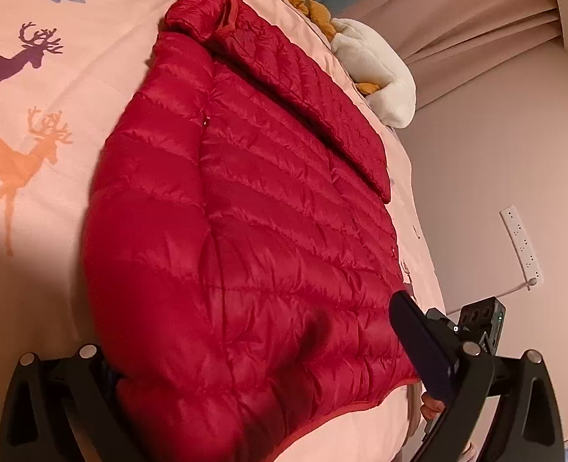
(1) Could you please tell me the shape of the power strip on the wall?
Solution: Long, narrow rectangle
(2) At what distance from the camera does the large red quilted puffer jacket at (251,216) appear, in meters? A rough figure will do. Answer in JSON.
Solution: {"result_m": 0.14}
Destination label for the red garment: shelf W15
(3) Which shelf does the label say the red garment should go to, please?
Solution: Shelf W15
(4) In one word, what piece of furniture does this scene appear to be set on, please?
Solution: Bed
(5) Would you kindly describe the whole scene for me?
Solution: A red quilted puffer garment is spread out over a pale pink sheet printed with deer. Black gripper fingers reach in from the lower corners, and part of a hand is visible near the right one. A white and golden-brown plush-looking item lies at the top, with a plain wall and a power strip on the right.
(6) Identify the one closer to the camera: pixel (65,264) or pixel (368,356). Answer in JSON.
Solution: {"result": "pixel (65,264)"}
(7) Using depth, how far is pixel (368,356) from pixel (65,264), in meters? A rough figure will do. Answer in JSON.
Solution: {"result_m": 0.19}
